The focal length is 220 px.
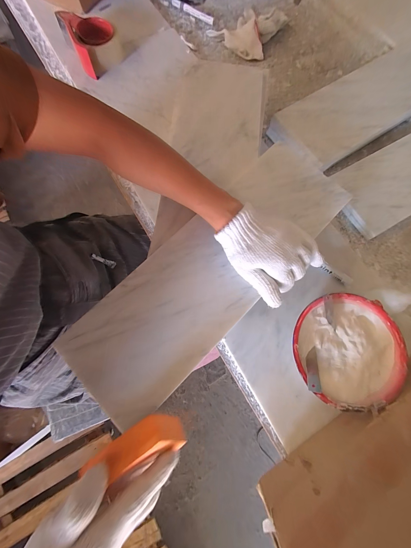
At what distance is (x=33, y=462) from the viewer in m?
0.879

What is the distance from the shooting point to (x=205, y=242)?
0.315 m

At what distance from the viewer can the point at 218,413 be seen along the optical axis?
3.487 feet

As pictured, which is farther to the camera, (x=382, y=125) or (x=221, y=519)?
(x=221, y=519)

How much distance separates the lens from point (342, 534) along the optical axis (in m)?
0.205

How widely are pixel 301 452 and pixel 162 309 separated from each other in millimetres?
303

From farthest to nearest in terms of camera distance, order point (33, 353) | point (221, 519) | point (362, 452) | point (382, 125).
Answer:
point (221, 519)
point (382, 125)
point (33, 353)
point (362, 452)

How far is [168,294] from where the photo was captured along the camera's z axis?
0.299 m

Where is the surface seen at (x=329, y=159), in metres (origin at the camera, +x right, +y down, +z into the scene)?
(0.251, -0.233, 0.440)

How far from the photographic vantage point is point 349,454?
0.891 feet

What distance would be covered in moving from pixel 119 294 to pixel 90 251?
0.179m

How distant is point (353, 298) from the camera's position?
350mm

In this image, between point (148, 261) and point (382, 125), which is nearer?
point (148, 261)

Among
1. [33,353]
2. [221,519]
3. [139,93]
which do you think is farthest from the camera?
[221,519]

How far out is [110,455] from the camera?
0.706ft

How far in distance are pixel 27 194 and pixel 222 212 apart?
1754 mm

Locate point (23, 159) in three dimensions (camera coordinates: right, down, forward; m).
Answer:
(-1.131, -0.710, 1.347)

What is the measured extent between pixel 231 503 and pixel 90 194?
1.846 meters

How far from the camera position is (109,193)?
1.421 metres

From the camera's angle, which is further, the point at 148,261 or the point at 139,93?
the point at 139,93

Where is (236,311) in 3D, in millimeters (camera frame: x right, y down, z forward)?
(42, 50, 291)

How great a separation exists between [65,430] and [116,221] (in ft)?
1.572

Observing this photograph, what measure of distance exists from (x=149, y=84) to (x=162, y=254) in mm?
504
